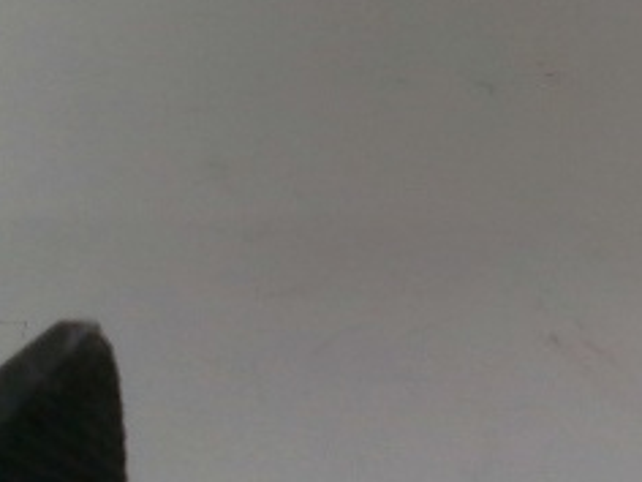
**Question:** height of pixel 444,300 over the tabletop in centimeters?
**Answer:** 0.0

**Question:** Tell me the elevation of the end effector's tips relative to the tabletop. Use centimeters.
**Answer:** 38.2

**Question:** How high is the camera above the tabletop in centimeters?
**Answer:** 49.8

